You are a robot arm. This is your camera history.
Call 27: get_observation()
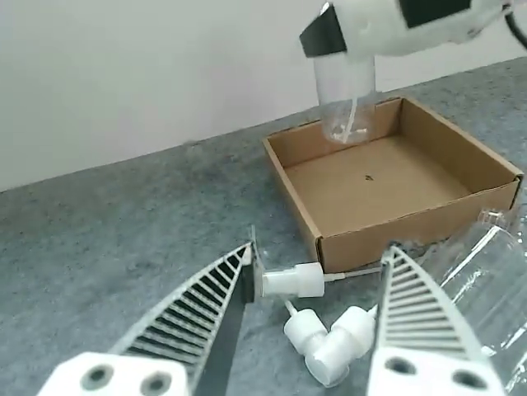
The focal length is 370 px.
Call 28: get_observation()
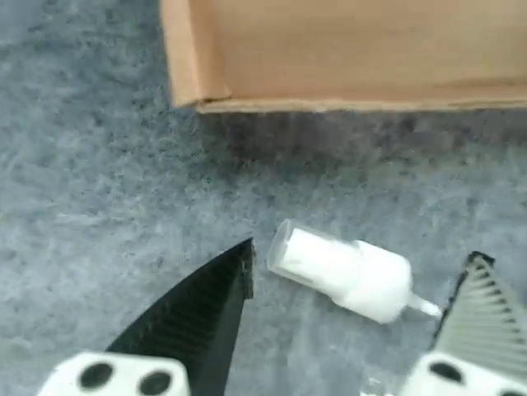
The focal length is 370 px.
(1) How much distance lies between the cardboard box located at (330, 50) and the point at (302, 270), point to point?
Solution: 7.0 cm
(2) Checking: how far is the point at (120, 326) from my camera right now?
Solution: 13.3 cm
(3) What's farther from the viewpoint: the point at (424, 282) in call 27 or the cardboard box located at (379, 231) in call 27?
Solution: The cardboard box located at (379, 231) in call 27
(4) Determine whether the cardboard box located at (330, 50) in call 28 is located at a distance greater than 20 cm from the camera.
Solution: No
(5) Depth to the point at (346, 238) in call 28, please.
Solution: 13.0 cm
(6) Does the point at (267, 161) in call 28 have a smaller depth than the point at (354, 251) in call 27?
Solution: Yes
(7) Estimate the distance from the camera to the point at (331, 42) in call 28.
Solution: 11.5 cm
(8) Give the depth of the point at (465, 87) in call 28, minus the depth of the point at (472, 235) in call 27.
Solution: -15.0 cm
